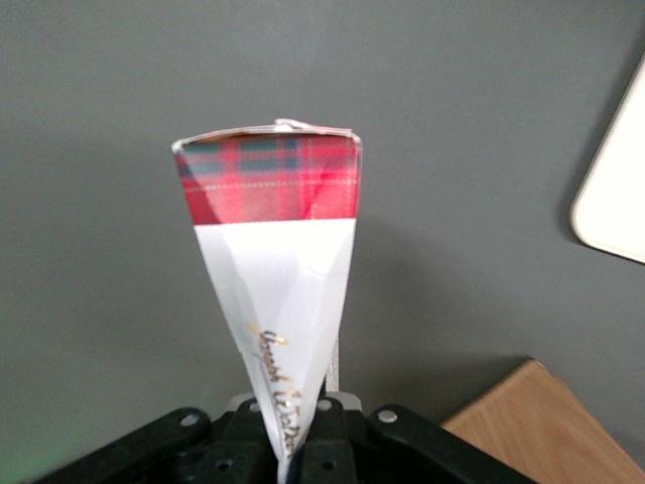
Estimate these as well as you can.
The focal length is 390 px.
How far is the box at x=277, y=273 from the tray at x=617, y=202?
391 mm
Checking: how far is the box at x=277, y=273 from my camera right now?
100 mm
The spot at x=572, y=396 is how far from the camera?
352 mm
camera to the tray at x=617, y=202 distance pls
363 mm
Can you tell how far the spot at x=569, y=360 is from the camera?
411 mm
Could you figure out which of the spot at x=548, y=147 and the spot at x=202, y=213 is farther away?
The spot at x=548, y=147
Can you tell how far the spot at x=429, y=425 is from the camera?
104 mm
